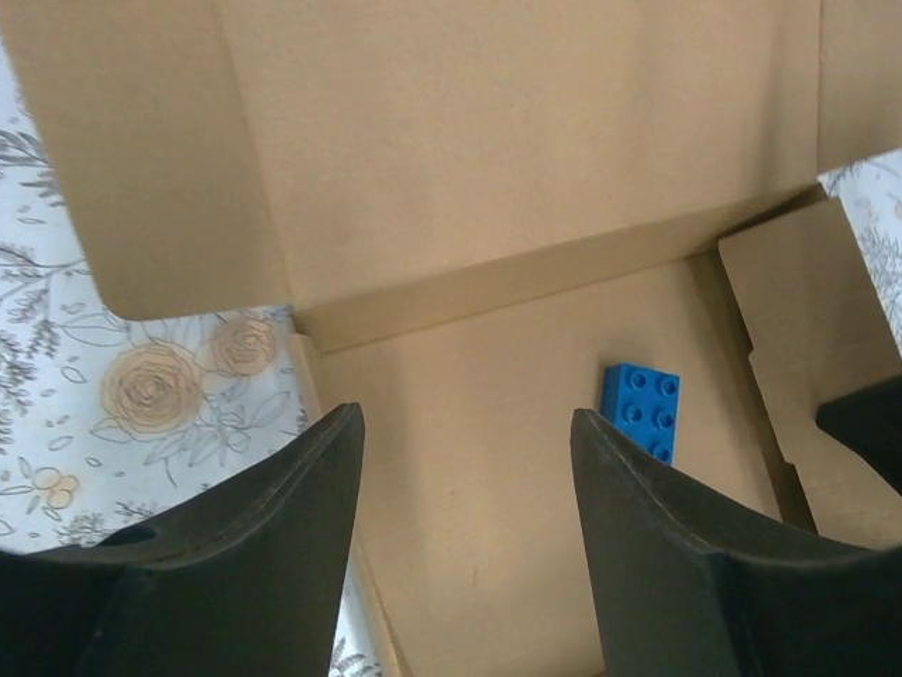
(1) how far till the fingertips are even with the box at (457, 172)
Options: 11.5 cm | 25.1 cm
Solution: 11.5 cm
(2) Robot, how far forward along the tool axis is the small blue brick at (640, 391) from your fingertips?
Options: 8.8 cm | 4.2 cm
Solution: 8.8 cm
(3) Is the gripper lined up with the box at (457, 172) to within 2 cm?
Options: No | Yes
Solution: Yes
(4) What's the lateral misalignment of the small blue brick at (640, 391) relative to the jaws?
Options: left by 7.9 cm | right by 7.9 cm
Solution: right by 7.9 cm
